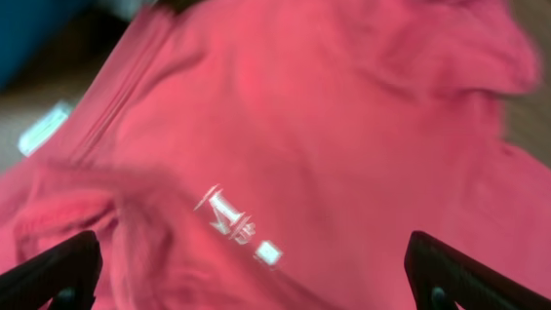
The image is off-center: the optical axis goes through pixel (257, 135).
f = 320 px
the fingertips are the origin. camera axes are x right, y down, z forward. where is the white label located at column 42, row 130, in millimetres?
-129, -37, 96
